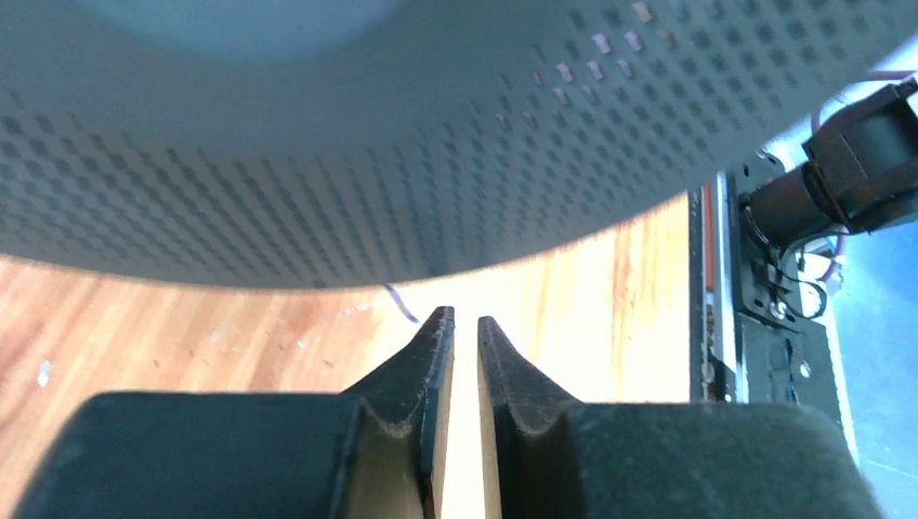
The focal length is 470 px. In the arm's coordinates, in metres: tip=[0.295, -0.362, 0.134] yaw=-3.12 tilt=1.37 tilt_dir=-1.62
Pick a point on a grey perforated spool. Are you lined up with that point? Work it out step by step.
Grey perforated spool: pixel (422, 154)
Where the gripper would land if lowered vertically: (465, 322)
Gap right in the picture ≈ -0.032 m
Gap up in the picture ≈ 0.003 m
Picture right, in the arm's axes = (cos(yaw), sin(yaw)) = (cos(-3.12), sin(-3.12)) = (-1.000, -0.022)
Picture up, in the arm's axes = (-sin(yaw), cos(yaw)) = (0.022, -1.000)
Move = gap right · picture right + gap up · picture up = -0.032 · (-1.000, -0.022) + 0.003 · (0.022, -1.000) = (0.032, -0.002) m
Goal = tip + move = (0.295, -0.362) + (0.032, -0.002) = (0.327, -0.364) m
Distance to move = √(0.032² + (-0.002)²) = 0.032 m
Lined up (within 0.02 m)? 0.032 ≥ 0.02, so no
